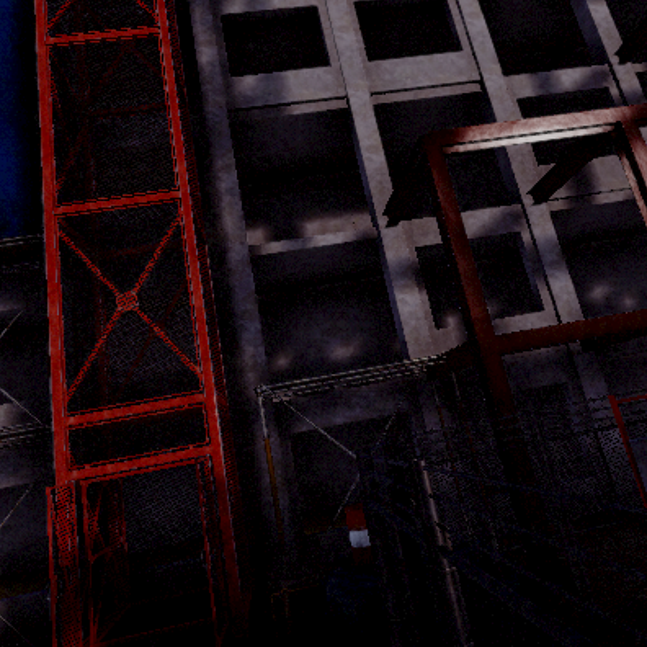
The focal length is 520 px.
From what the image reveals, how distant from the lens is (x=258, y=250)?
1331 centimetres

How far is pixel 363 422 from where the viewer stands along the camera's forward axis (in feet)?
54.0

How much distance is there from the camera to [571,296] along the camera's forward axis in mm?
13442

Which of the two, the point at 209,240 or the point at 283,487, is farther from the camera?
the point at 209,240

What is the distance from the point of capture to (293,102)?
46.5ft

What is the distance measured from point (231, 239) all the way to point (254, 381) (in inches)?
142

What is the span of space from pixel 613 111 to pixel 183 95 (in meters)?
9.87

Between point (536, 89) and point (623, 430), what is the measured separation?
41.8 ft

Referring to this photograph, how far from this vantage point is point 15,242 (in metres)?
10.8

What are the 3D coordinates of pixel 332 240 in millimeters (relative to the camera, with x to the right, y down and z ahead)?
(224, -2187, 13539)

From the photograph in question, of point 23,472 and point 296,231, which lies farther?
point 296,231

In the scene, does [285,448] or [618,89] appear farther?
[618,89]

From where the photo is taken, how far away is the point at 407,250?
13331 mm

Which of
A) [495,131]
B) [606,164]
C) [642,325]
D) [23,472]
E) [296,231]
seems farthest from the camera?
[296,231]

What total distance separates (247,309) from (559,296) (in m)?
7.88

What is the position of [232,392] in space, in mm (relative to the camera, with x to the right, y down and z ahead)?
(-2138, 1590, 12375)

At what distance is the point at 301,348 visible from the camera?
1678cm

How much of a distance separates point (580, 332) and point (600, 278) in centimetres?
1055

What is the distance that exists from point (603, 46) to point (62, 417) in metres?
17.4

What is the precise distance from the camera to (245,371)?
12.3 m

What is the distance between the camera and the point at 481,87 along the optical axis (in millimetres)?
14870

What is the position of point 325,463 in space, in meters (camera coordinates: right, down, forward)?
(0.05, 4.14, 16.13)

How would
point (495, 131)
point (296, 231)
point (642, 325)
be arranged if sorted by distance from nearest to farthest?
point (642, 325) → point (495, 131) → point (296, 231)
